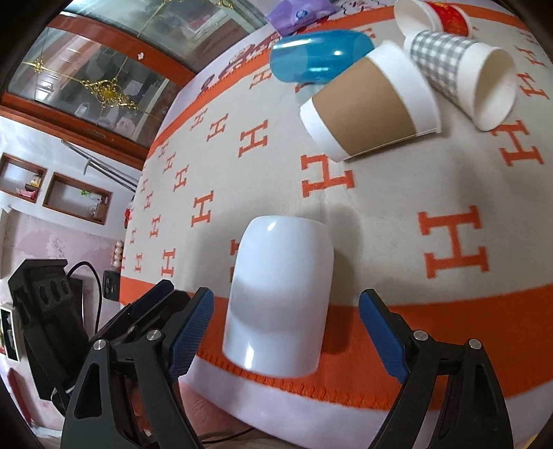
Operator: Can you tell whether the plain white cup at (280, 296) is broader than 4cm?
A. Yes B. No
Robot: A. Yes
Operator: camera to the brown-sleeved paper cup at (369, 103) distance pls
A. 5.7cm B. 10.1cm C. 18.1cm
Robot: B. 10.1cm
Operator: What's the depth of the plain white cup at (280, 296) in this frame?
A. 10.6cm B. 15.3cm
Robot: A. 10.6cm
